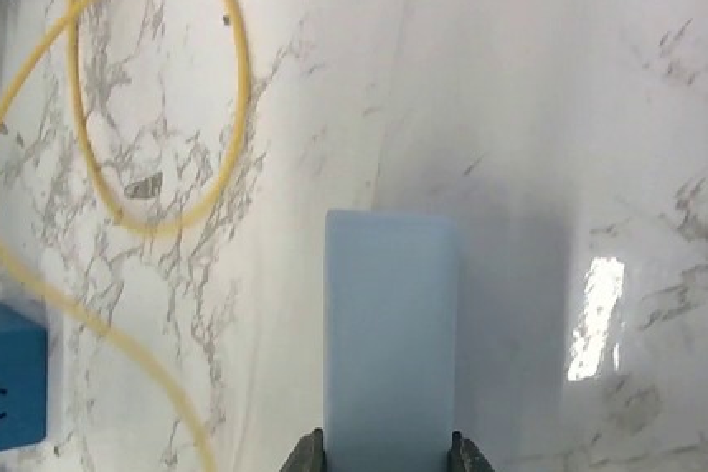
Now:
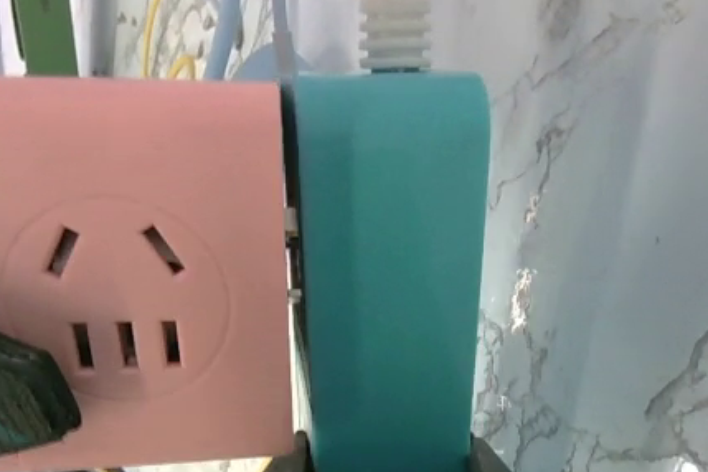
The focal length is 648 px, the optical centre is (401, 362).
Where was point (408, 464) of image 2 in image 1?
moved
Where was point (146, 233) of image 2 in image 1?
out of view
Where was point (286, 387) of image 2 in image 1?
moved
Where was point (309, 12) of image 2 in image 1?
[281, 246]
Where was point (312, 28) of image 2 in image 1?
[285, 267]
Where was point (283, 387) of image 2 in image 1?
moved
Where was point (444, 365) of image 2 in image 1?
moved
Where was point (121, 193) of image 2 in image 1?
out of view
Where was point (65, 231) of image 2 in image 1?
out of view
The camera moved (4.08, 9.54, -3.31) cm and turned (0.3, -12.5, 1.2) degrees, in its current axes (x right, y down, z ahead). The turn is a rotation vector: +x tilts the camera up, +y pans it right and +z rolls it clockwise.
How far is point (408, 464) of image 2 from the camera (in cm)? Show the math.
Same point in image 1: it moved, so can't triangulate
Depth ≈ 12.3 cm
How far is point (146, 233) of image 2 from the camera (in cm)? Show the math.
Same point in image 1: out of view, so can't triangulate
Depth ≈ 9.9 cm
